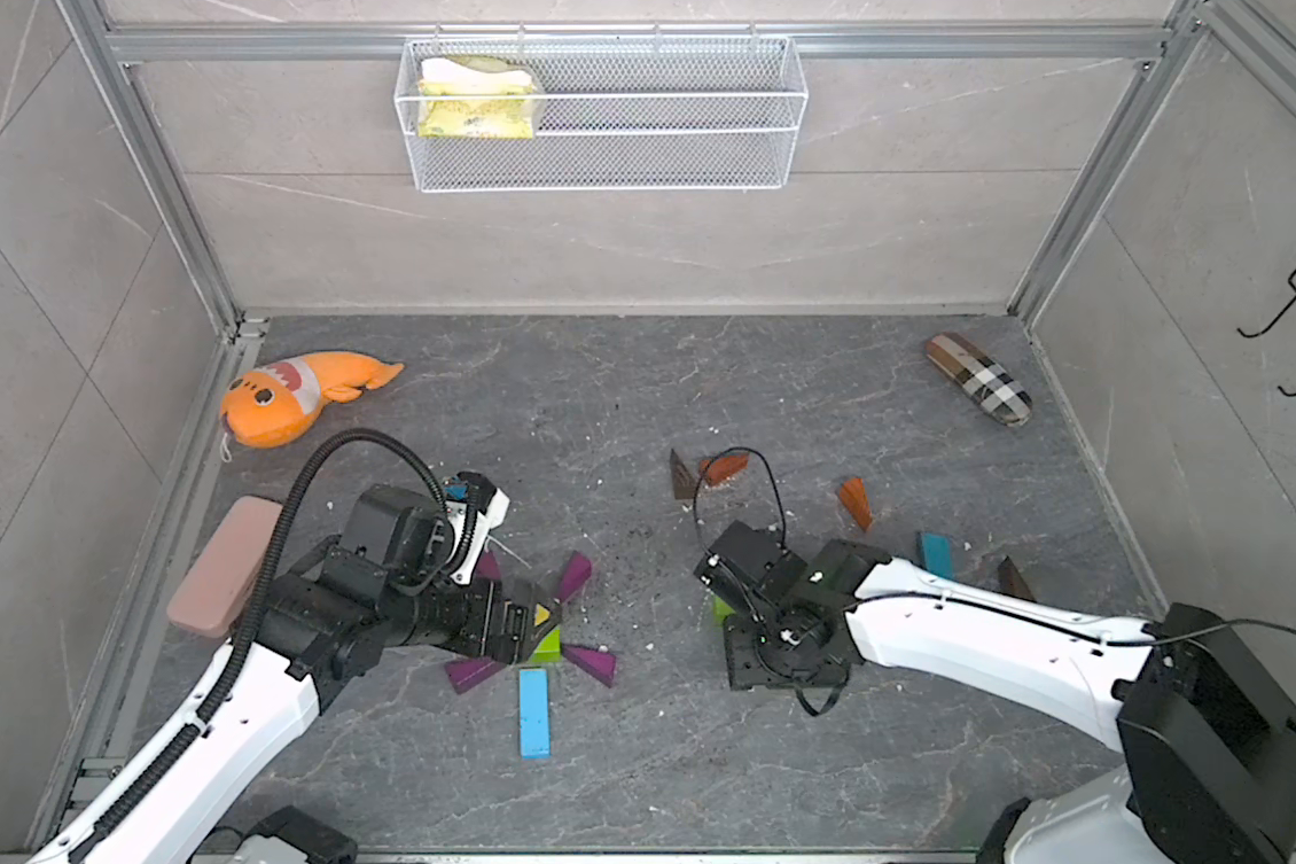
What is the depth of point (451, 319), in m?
1.23
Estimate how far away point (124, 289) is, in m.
1.02
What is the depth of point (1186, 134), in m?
0.96
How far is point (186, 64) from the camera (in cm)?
97.0
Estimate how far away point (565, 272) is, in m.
1.22
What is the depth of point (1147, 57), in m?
0.95
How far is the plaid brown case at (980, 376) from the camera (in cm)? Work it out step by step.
Physical size ≈ 16.3 cm
Edges: (930, 336), (1029, 417)
Size in pixels = √((1029 − 930)² + (417 − 336)²) = 128 px
Focal length ≈ 840 px
Depth = focal length × physical size ÷ size in pixels = 840 × 16.3 ÷ 128 = 107.0 cm
